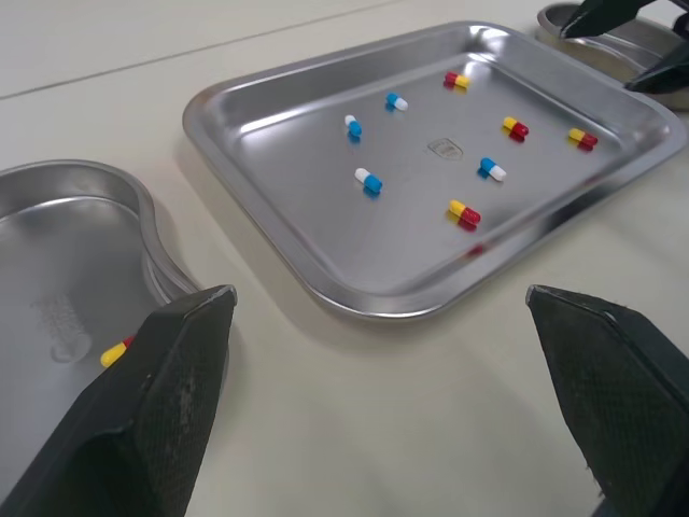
the spot at <88, 157> range from camera: 25.6 centimetres
the spot at <201, 388> range from camera: 7.9 centimetres
the spot at <474, 296> range from camera: 21.6 centimetres
the spot at <655, 395> range from camera: 6.3 centimetres
the spot at <17, 413> range from camera: 16.2 centimetres
